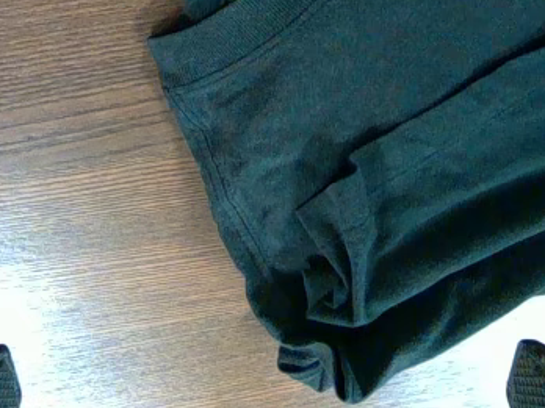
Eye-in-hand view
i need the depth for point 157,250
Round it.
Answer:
27 centimetres
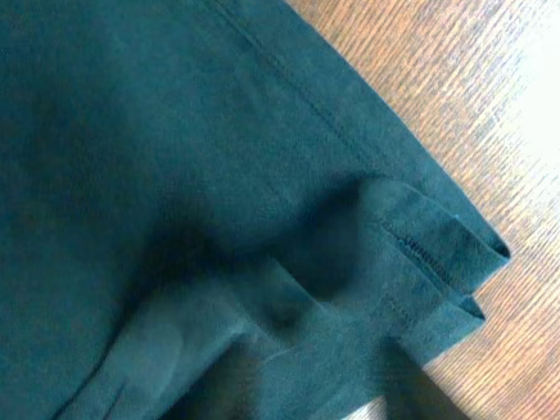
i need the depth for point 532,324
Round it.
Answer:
19 centimetres
